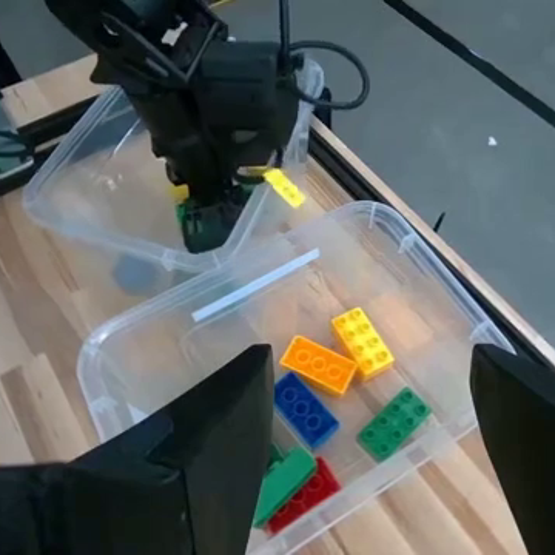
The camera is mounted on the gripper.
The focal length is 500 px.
(1) Work out how the tool tip must move in its own frame to touch the small orange block at (327, 369).
Options: 0.016 m left, then 0.185 m down, then 0.308 m forward | 0.016 m left, then 0.185 m up, then 0.308 m forward
Solution: 0.016 m left, then 0.185 m down, then 0.308 m forward
